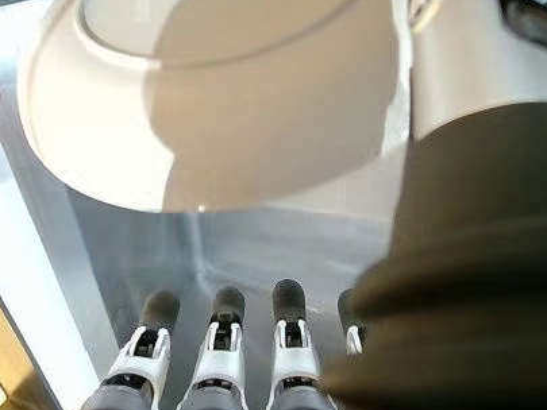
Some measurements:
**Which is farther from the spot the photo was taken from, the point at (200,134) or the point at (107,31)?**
The point at (107,31)

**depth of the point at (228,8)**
0.142 m

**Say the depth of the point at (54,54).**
0.146 m

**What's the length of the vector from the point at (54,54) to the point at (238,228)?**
0.449 m

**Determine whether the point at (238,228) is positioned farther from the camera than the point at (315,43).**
Yes

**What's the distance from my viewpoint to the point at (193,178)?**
0.121 m

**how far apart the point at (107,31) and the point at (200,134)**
0.062 m

